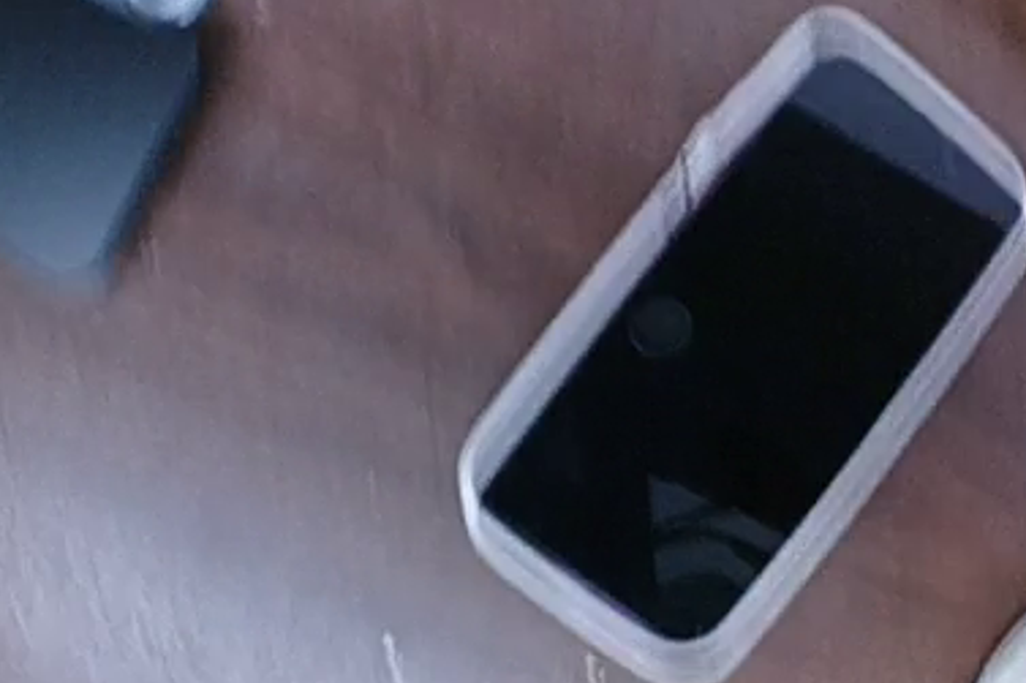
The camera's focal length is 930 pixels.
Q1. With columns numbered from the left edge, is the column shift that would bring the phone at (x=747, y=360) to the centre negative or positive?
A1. Negative

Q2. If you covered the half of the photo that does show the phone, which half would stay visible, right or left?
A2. Left

